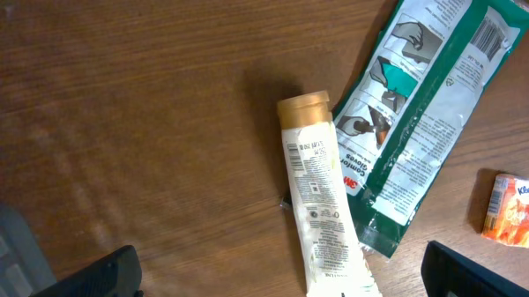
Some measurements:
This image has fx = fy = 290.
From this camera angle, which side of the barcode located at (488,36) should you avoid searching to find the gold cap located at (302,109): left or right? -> right
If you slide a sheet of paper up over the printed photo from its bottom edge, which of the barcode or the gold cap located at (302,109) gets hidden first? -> the gold cap
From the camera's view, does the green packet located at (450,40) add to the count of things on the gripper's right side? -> yes
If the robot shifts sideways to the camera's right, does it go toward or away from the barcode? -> toward
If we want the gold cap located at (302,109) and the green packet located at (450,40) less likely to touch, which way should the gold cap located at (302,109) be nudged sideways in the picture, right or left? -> left
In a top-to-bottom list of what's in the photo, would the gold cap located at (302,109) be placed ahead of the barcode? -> no
